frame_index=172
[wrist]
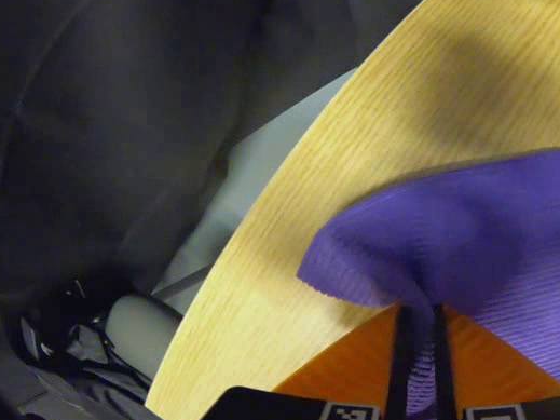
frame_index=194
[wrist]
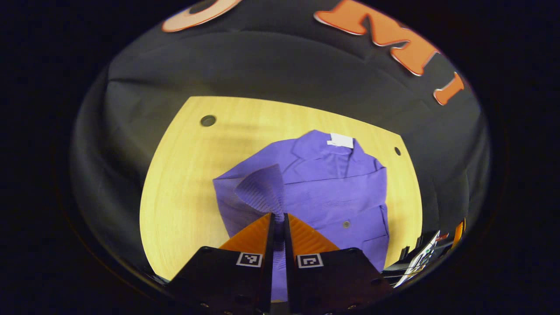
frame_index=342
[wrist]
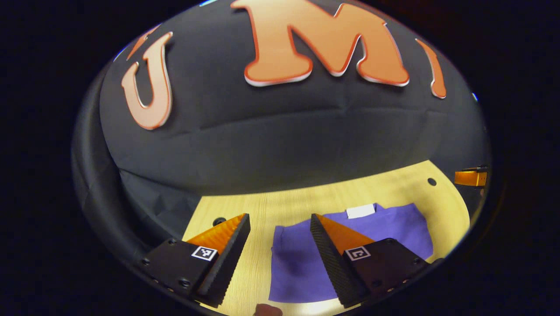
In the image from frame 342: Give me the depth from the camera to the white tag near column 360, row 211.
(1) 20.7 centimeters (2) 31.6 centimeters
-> (2) 31.6 centimeters
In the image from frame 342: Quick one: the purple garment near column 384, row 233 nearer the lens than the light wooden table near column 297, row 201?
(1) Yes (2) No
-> (1) Yes
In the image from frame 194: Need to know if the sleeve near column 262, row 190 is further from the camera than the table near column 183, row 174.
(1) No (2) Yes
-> (1) No
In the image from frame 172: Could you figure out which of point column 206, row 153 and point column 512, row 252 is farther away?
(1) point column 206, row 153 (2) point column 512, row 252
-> (1) point column 206, row 153
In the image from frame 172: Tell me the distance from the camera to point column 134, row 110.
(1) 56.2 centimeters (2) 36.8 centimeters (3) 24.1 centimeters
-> (1) 56.2 centimeters
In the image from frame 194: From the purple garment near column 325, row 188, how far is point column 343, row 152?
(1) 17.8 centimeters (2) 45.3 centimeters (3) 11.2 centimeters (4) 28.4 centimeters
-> (1) 17.8 centimeters
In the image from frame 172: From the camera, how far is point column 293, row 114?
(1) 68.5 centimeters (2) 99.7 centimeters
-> (2) 99.7 centimeters
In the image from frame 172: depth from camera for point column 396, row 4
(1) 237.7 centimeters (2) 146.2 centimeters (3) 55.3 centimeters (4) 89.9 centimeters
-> (3) 55.3 centimeters
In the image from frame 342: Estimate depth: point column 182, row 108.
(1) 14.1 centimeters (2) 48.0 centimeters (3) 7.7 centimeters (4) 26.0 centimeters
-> (4) 26.0 centimeters
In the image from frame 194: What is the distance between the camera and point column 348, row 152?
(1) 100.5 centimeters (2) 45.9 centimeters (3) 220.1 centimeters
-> (2) 45.9 centimeters
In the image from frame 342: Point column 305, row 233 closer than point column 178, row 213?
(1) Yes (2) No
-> (1) Yes
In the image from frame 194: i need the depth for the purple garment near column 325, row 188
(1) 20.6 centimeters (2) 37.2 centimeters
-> (2) 37.2 centimeters
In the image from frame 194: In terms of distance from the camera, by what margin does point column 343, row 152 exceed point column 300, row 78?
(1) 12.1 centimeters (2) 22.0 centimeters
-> (1) 12.1 centimeters
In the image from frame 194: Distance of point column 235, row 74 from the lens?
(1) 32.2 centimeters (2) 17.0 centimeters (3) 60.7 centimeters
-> (1) 32.2 centimeters
